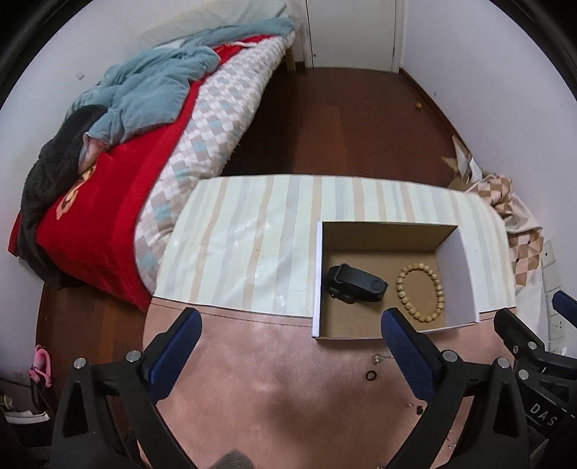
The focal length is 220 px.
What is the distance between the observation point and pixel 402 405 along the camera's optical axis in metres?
0.188

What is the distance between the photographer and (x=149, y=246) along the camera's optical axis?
311mm

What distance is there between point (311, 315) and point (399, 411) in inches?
6.80

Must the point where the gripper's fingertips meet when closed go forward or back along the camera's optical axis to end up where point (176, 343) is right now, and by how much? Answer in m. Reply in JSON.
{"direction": "back", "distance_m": 0.054}

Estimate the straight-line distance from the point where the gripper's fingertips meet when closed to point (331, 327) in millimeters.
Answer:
140

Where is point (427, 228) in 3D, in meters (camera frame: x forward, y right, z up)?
(0.220, 0.159, 0.019)

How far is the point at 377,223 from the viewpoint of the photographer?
0.737 feet

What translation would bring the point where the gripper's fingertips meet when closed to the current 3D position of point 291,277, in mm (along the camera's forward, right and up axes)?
(150, 2, -7)

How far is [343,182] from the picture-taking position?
1.116 feet

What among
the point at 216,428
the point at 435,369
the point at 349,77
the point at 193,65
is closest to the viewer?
the point at 435,369

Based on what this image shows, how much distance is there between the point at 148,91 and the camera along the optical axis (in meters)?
0.418

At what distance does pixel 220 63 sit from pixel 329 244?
91.5cm

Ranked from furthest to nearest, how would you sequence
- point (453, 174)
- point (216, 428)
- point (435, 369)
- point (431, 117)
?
point (431, 117), point (453, 174), point (216, 428), point (435, 369)

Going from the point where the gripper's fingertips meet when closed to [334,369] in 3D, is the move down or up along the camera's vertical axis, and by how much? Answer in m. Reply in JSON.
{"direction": "down", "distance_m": 0.110}

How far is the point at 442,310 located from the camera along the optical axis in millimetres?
230

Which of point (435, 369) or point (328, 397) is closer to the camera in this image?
point (435, 369)

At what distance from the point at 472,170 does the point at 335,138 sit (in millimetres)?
695

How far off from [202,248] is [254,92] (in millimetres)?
546

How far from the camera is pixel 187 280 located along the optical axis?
0.292m

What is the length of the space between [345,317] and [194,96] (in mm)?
663

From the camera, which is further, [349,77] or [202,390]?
[349,77]

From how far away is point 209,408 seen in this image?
208 millimetres

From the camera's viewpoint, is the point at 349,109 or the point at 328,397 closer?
the point at 328,397

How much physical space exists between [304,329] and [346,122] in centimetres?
121.0

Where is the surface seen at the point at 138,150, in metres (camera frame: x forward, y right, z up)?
(0.388, -0.351, 0.217)

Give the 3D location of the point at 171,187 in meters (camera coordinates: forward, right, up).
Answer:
(0.352, -0.217, 0.105)

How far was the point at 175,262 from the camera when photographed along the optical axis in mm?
307
